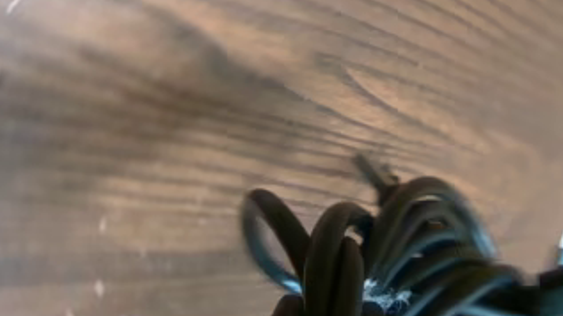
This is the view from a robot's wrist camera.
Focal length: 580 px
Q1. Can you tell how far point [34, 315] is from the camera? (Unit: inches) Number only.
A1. 6

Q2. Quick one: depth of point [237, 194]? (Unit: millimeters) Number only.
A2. 188

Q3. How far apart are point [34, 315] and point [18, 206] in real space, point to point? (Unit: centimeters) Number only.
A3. 4

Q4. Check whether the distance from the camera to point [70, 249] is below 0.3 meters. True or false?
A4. true

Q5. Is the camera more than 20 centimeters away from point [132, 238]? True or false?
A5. false

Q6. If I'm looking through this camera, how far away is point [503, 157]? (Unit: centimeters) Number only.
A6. 35

